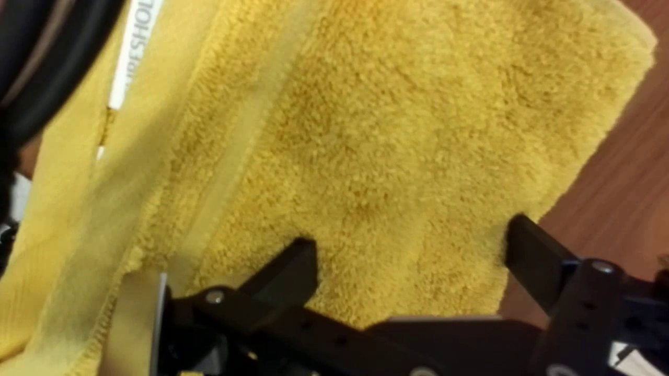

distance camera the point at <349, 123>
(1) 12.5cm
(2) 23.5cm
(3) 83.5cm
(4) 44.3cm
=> (1) 12.5cm
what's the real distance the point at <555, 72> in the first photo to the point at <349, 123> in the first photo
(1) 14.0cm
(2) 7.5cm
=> (2) 7.5cm
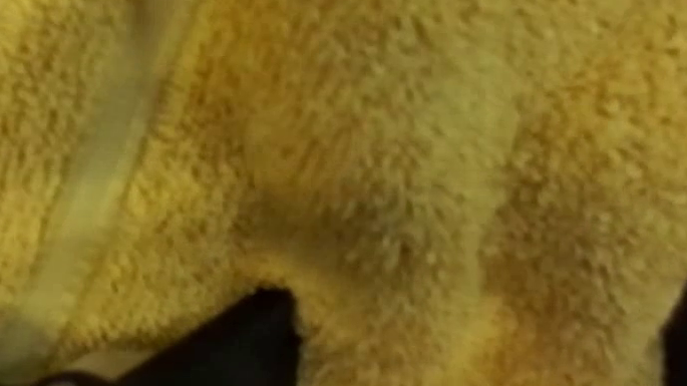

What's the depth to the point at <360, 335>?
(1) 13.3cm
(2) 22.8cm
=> (1) 13.3cm
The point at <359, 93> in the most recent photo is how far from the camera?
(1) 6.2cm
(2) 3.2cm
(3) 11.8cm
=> (3) 11.8cm
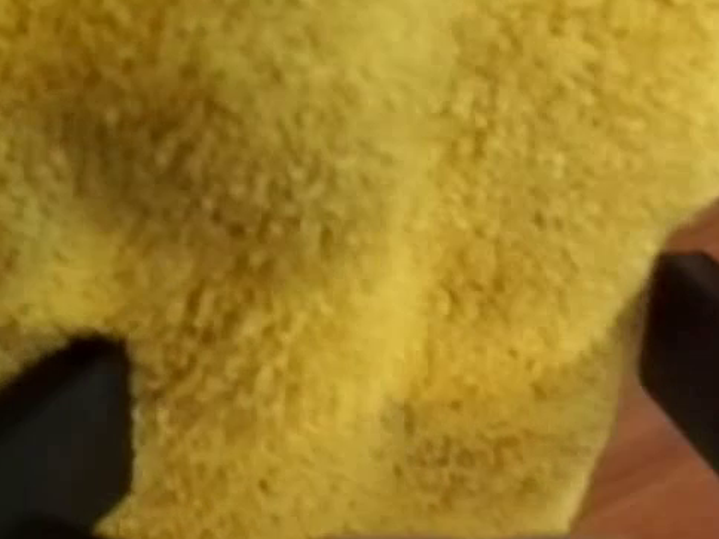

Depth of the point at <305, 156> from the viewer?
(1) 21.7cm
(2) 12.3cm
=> (2) 12.3cm
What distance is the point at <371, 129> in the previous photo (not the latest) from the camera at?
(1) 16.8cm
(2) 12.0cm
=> (2) 12.0cm
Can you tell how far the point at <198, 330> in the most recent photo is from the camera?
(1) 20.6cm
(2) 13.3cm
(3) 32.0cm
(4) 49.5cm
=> (2) 13.3cm
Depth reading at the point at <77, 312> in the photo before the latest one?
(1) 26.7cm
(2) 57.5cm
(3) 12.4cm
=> (3) 12.4cm
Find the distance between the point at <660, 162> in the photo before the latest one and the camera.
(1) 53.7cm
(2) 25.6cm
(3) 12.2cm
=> (3) 12.2cm
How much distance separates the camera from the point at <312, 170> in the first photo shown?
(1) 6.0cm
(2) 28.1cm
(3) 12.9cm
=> (3) 12.9cm
